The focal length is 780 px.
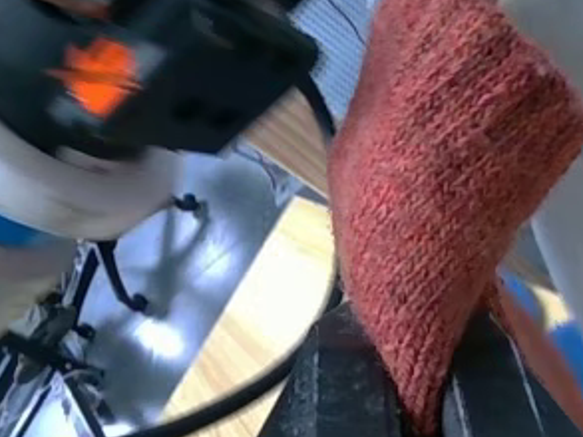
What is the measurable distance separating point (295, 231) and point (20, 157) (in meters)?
0.478

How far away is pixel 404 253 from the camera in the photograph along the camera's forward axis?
0.071 m

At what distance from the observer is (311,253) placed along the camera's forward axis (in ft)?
1.886

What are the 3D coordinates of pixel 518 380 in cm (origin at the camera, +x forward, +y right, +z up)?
(6.7, 2.0, -1.4)

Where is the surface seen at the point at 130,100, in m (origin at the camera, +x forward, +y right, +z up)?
(0.113, -0.023, 0.017)

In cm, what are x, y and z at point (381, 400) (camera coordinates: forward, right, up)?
(6.6, 0.8, -1.6)

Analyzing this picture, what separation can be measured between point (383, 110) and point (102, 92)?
0.053 metres

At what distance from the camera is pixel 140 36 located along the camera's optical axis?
0.359 ft

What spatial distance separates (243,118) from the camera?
0.130 meters

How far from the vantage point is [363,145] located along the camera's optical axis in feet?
0.256

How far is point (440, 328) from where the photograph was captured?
70mm

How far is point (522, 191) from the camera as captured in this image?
0.232 feet

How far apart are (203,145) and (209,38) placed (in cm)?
3.0

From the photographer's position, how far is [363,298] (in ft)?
0.242

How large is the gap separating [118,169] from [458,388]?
0.305ft

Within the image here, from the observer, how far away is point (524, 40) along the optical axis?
0.230 feet
